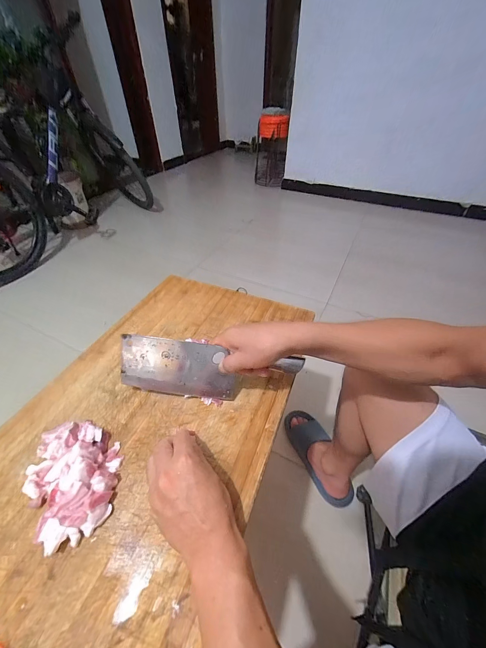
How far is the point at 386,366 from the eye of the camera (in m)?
0.343

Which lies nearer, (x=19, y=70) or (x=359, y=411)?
(x=359, y=411)

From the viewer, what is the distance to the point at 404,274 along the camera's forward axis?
1610 millimetres

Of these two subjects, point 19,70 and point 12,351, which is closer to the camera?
point 12,351

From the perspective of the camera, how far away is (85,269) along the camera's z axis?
6.279ft

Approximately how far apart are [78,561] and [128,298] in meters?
2.020

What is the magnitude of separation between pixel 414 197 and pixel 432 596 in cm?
257.9

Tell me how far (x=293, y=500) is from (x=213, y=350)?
58.9cm

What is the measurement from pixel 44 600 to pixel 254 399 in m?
0.317

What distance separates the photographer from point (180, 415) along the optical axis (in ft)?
1.334

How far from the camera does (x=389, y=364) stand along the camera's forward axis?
0.341m

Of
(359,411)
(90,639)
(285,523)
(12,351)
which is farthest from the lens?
(12,351)

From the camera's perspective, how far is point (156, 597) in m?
0.266

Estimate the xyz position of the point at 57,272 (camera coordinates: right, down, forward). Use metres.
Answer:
(-1.284, -0.355, 1.779)

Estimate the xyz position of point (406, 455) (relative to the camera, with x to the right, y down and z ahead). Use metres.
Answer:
(0.265, 0.213, 0.416)

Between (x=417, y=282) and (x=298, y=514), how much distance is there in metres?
1.488

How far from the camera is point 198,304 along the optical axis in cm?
60.5

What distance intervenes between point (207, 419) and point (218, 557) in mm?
175

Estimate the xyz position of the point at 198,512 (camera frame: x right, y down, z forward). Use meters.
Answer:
(-0.046, 0.195, 0.266)

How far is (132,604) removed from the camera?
0.262 metres

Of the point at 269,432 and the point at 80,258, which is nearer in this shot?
the point at 269,432

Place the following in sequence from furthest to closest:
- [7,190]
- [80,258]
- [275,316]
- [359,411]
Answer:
[80,258], [7,190], [275,316], [359,411]

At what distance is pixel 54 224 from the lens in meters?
1.901
